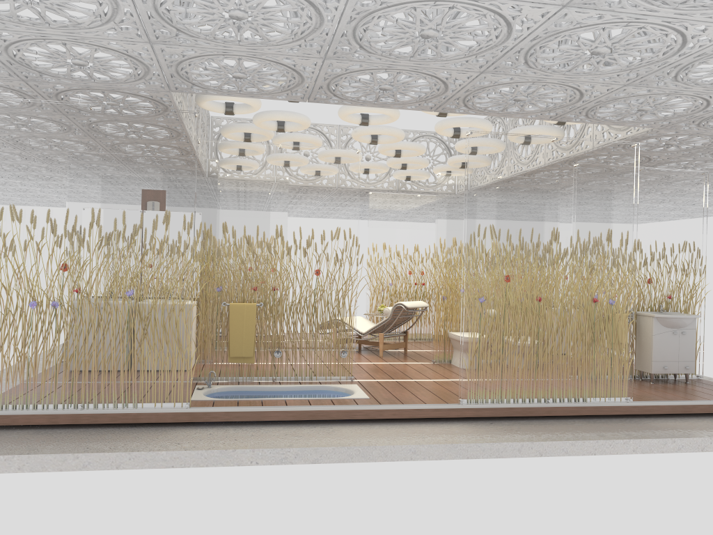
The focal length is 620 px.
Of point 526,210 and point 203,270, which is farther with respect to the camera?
point 203,270

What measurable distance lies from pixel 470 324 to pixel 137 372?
3.04 metres

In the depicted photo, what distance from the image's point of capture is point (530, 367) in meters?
5.98

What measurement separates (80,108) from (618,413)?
5.78m

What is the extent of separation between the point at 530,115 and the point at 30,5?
4.28m

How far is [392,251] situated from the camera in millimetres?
10861

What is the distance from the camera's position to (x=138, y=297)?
5.32 meters

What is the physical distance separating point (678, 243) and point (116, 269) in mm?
6514

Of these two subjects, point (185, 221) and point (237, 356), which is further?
point (237, 356)

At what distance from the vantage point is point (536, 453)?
207 inches

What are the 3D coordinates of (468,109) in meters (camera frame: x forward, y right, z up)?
(5.81, 1.06, 1.49)

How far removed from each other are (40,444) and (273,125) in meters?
4.61

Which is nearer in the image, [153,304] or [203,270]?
[153,304]

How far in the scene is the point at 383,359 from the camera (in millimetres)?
8702

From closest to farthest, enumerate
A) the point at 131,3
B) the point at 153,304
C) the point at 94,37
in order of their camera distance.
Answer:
1. the point at 131,3
2. the point at 94,37
3. the point at 153,304

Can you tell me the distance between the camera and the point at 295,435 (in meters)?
5.27

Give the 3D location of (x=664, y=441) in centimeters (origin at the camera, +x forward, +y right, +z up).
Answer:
(549, 274, -154)

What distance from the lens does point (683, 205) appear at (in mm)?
7676

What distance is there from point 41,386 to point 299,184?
3.23 meters

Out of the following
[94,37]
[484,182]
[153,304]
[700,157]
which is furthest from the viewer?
[700,157]

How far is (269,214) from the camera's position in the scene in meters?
6.76

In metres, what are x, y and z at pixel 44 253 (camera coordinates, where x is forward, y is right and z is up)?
(5.19, -2.62, 0.12)

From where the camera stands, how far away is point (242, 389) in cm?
646
